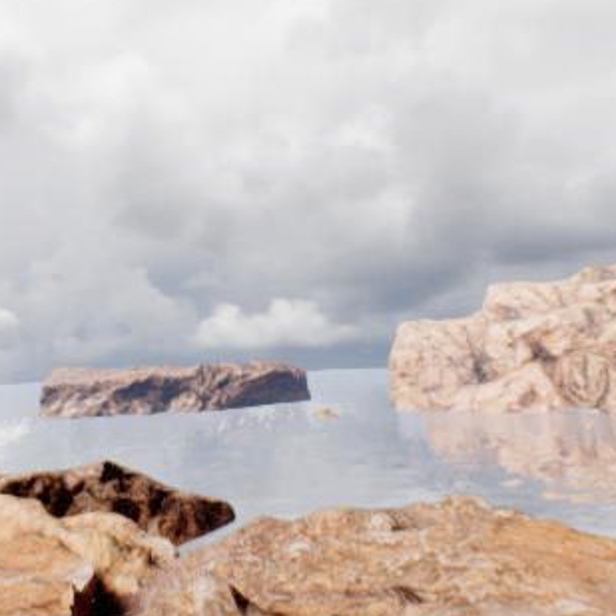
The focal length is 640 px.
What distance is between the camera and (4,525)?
49.7m

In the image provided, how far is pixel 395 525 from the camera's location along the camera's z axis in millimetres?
52047

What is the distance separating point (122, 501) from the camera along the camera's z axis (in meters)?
69.8

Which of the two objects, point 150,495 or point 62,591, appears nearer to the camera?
point 62,591

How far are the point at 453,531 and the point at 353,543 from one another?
232 inches

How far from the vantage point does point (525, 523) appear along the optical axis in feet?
124

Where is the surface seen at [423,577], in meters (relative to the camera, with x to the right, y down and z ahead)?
(4.99, 12.94, 33.29)

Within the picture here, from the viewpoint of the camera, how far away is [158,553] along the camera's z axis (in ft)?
177

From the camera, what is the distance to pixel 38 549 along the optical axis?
43137 mm

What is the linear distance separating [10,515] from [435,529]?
1288 inches

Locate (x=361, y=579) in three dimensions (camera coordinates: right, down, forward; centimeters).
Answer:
(229, 1448, 3639)

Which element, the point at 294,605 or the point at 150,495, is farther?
the point at 150,495

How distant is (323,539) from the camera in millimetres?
40971

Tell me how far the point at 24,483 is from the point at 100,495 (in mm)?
9007

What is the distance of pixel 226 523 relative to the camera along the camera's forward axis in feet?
267

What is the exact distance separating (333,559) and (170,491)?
141 ft

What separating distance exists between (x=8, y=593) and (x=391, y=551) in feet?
73.0

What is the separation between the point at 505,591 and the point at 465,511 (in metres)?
29.6

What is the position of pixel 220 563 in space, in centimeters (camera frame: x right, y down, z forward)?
(-584, 1558, 3990)

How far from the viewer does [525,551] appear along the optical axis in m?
33.7
